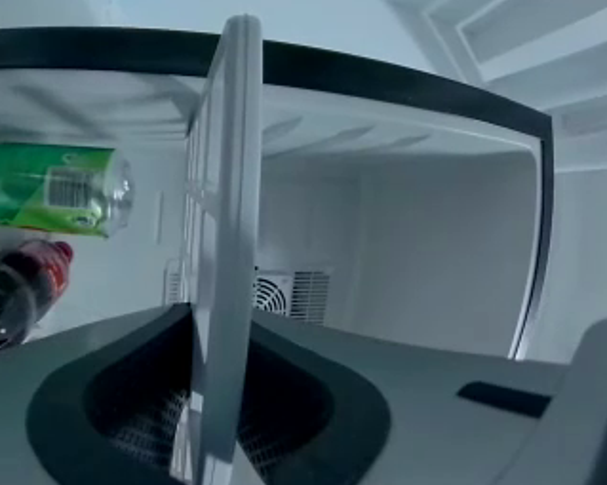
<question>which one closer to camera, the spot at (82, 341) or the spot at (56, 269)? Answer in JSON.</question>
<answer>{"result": "spot at (82, 341)"}</answer>
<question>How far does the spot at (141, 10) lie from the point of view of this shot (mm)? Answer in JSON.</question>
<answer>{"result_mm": 412}</answer>
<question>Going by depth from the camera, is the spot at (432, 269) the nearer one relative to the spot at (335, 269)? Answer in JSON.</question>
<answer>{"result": true}</answer>
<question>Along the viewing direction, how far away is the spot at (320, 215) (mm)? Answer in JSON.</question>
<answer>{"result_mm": 360}</answer>
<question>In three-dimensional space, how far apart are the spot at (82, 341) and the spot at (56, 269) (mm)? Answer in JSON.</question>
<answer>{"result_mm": 157}</answer>
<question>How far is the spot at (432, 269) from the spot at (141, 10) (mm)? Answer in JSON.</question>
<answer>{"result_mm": 699}</answer>
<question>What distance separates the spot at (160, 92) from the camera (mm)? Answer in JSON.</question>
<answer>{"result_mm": 102}</answer>
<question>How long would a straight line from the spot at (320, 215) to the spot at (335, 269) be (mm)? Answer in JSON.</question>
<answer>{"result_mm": 73}</answer>
